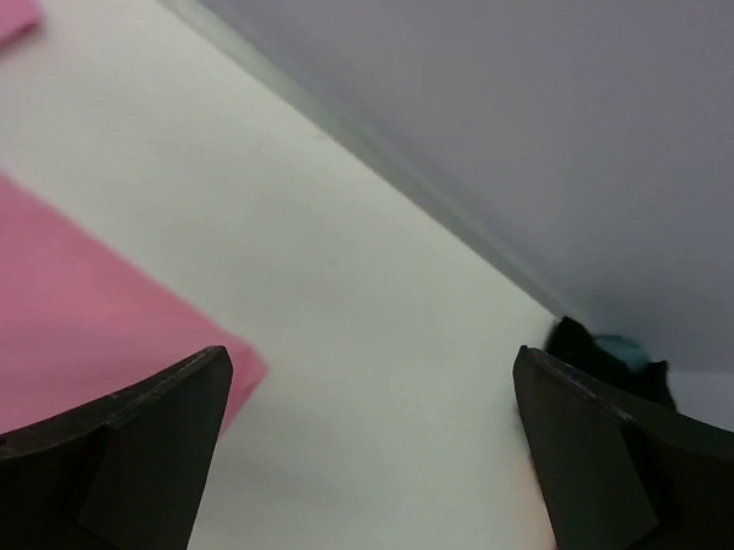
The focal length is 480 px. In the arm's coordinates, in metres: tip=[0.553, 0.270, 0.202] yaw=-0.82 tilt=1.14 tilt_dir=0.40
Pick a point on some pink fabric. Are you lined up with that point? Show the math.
Pink fabric: pixel (78, 326)
Going straight down, the gripper lands at: (190, 364)
Gap right in the image ≈ -0.064 m
Gap up in the image ≈ 0.020 m
Image right, in the arm's axes = (cos(yaw), sin(yaw)) = (cos(-0.82), sin(-0.82)) = (0.682, -0.731)
Image up, in the arm's axes = (-sin(yaw), cos(yaw)) = (0.731, 0.682)
Move = gap right · image right + gap up · image up = -0.064 · (0.682, -0.731) + 0.020 · (0.731, 0.682) = (-0.029, 0.060) m
Target = tip + move = (0.553, 0.270) + (-0.029, 0.060) = (0.524, 0.330) m
Length of the move = √((-0.029)² + 0.060²) = 0.067 m
Lined up (within 0.02 m)? 0.067 ≥ 0.02, so no
